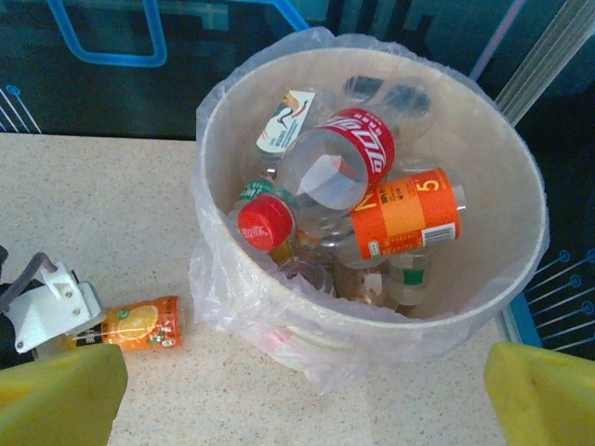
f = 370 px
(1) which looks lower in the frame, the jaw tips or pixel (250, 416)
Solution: pixel (250, 416)
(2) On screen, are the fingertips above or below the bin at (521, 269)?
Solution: below
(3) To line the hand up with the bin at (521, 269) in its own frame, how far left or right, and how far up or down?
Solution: 0.146 metres to the right and 0.060 metres down
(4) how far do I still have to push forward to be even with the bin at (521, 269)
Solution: 0.135 metres
